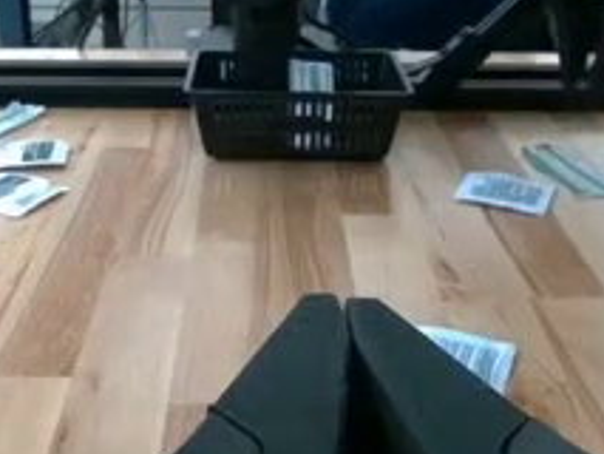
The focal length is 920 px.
point [21, 370] camera depth: 0.411 m
point [265, 7] to the basket seen at [302, 103] dist: 0.117 m
point [452, 106] to point [29, 392] straight line: 0.469 m
